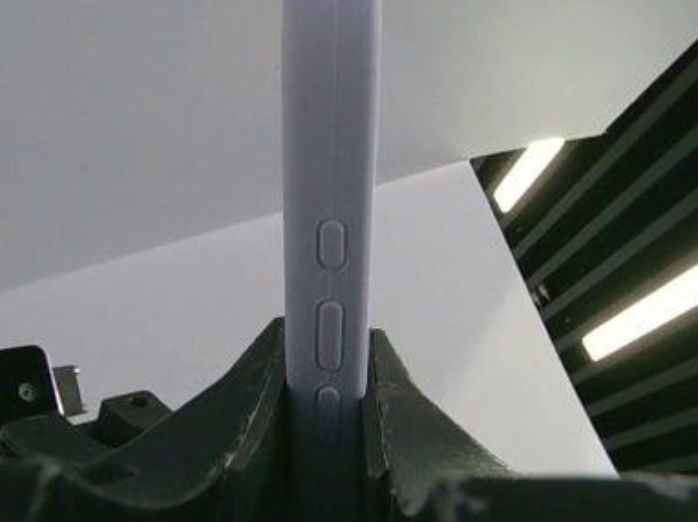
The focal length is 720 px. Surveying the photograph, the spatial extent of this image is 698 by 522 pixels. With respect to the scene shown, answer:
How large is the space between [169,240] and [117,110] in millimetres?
328

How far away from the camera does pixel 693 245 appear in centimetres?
244.7

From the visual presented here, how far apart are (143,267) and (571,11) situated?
2.080 feet

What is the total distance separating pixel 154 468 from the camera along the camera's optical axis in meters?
0.075

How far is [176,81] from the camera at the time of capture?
0.674 meters

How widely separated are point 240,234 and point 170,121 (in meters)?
0.316

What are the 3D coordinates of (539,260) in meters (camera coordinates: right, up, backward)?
(0.866, 0.005, -3.255)

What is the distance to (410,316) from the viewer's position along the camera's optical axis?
3.424 feet

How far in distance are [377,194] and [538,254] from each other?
230.0 cm

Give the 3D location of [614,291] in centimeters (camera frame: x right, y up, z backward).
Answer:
(107.3, -12.1, -288.7)

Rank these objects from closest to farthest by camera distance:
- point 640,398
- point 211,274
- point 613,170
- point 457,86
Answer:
point 457,86 < point 211,274 < point 613,170 < point 640,398

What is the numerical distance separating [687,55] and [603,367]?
1.420 meters

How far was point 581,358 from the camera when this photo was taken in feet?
10.168

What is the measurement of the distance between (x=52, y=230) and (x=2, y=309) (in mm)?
166

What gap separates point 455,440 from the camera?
87 millimetres

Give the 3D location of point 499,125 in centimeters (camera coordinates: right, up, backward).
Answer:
(22.7, 20.5, -107.9)

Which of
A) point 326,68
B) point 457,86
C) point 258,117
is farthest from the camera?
point 457,86

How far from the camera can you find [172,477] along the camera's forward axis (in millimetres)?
72

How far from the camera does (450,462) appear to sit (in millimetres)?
79

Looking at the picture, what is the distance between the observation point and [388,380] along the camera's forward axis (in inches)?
4.25

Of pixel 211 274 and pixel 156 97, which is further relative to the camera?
pixel 211 274

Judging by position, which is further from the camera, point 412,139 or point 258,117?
point 412,139

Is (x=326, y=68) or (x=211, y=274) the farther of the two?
(x=211, y=274)
